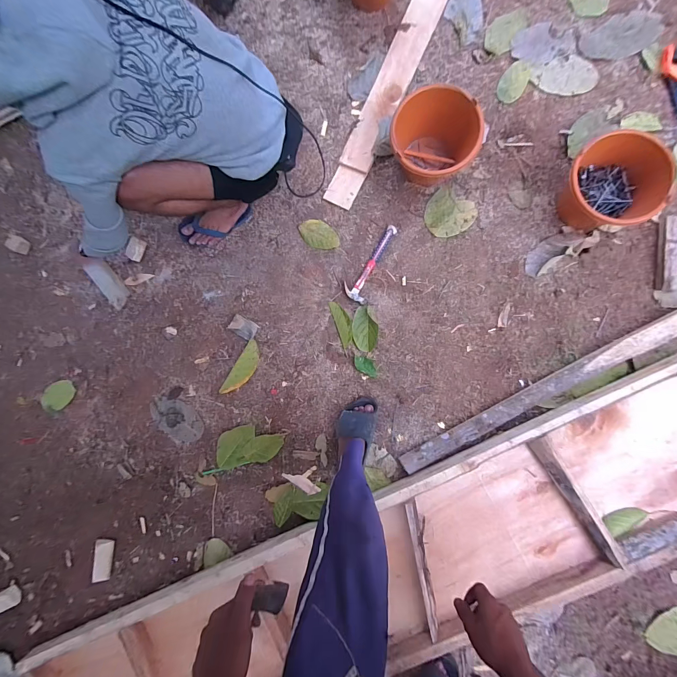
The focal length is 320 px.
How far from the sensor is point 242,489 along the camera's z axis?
108.1 cm

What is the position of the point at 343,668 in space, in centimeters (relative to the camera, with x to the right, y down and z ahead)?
(0.7, 44.4, 42.9)

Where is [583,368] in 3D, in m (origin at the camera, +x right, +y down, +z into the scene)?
(0.738, 0.090, 0.963)

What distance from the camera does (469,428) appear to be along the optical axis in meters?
0.993

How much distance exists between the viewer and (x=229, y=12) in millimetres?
1127

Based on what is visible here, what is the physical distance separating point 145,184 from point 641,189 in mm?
1281

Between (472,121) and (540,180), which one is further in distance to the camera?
(540,180)

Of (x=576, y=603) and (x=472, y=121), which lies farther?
(x=576, y=603)

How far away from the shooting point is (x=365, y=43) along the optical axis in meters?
1.070

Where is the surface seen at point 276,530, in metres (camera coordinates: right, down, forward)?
(-0.205, 0.638, 1.060)

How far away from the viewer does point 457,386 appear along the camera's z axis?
1.024 metres

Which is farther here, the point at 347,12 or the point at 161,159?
the point at 347,12

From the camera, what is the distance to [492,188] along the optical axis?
1.029 meters

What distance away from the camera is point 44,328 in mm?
1146

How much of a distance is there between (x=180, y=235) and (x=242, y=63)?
54.6cm

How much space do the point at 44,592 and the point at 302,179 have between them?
1.671m

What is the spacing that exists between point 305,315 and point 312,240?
0.824 feet

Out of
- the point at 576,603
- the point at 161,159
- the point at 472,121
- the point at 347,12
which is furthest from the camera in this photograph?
the point at 347,12

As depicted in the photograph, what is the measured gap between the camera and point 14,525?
111.5cm

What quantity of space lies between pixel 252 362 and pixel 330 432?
34.9 cm

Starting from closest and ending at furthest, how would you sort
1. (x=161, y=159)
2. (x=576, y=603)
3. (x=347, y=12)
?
1. (x=161, y=159)
2. (x=576, y=603)
3. (x=347, y=12)

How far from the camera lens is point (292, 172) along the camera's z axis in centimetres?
107.2

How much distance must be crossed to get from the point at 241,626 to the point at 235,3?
171.4 centimetres
